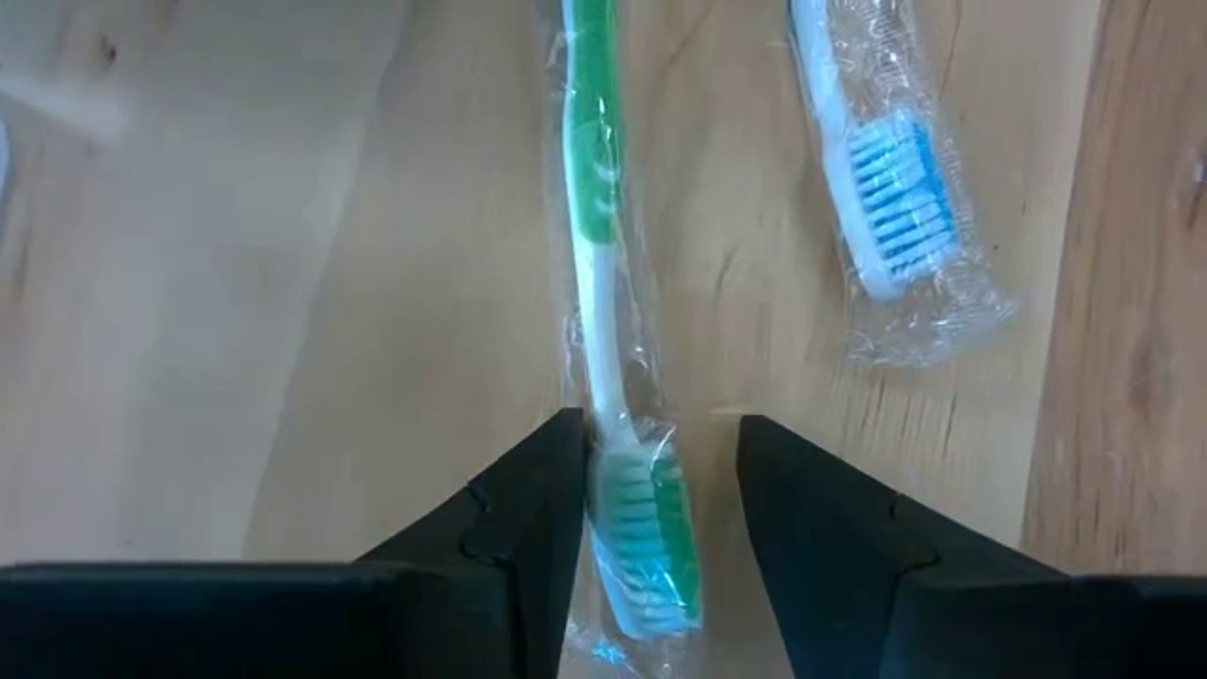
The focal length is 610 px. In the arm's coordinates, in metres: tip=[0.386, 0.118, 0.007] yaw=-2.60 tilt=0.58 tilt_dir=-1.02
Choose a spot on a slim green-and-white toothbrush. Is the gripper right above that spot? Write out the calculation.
Slim green-and-white toothbrush: pixel (608, 302)
Spot straight below the gripper: (663, 450)
Gap right in the picture ~ -0.009 m
Gap up in the picture ~ 0.022 m
Picture right, in the arm's axes = (cos(yaw), sin(yaw)) = (cos(-2.60), sin(-2.60)) = (-0.857, -0.516)
Picture up, in the arm's axes = (-sin(yaw), cos(yaw)) = (0.516, -0.857)
Move = gap right * picture right + gap up * picture up = -0.009 * (-0.857, -0.516) + 0.022 * (0.516, -0.857) = (0.019, -0.014) m
New position = tip + move = (0.386, 0.118) + (0.019, -0.014) = (0.405, 0.104) m
Length of the move = sqrt(0.019**2 + (-0.014)**2) = 0.024 m
Lined up (within 0.02 m)? 0.024 >= 0.02, so no
